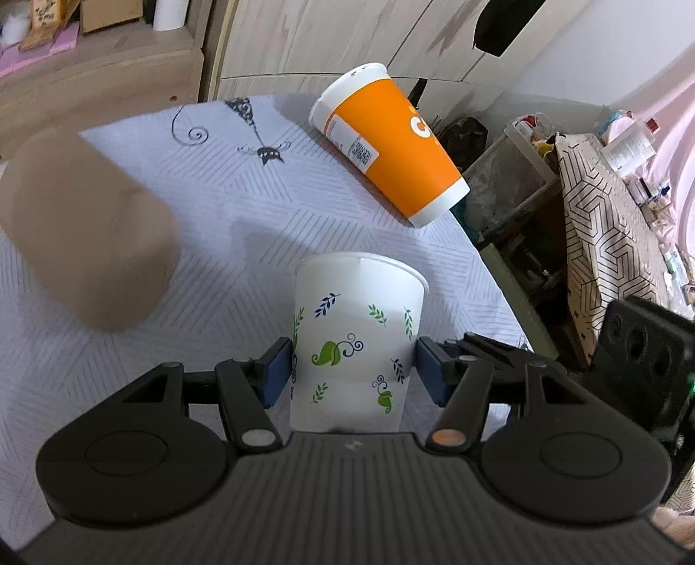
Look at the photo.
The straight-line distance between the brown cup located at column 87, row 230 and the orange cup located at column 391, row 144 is 8 inches.
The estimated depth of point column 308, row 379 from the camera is 5 inches.
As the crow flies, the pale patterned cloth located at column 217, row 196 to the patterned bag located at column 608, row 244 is 26 inches.
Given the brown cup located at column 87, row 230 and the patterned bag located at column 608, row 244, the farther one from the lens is the patterned bag.
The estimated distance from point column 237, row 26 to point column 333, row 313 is 19 inches.
